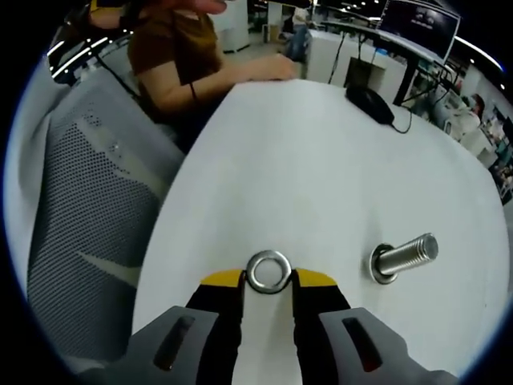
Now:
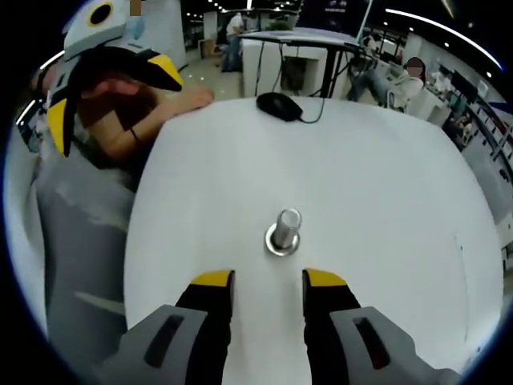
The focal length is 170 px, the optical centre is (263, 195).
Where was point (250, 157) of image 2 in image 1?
[346, 150]
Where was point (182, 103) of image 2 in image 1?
[259, 69]
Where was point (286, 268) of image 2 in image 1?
[372, 298]
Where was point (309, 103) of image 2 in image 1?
[397, 111]
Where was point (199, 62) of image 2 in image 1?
[261, 46]
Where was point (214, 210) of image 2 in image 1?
[301, 205]
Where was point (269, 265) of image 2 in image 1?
[357, 293]
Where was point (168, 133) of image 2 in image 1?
[240, 97]
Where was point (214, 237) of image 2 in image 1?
[297, 243]
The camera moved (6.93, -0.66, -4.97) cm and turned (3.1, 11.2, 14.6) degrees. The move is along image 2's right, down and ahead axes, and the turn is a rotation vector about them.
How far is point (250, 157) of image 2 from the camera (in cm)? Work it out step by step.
Match in image 1: (346, 150)
Lens distortion: too large to triangulate
Depth by eye ≈ 25.9 cm
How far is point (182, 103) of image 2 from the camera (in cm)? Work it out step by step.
Match in image 1: (259, 69)
Lens distortion: too large to triangulate
Depth by eye ≈ 33.9 cm
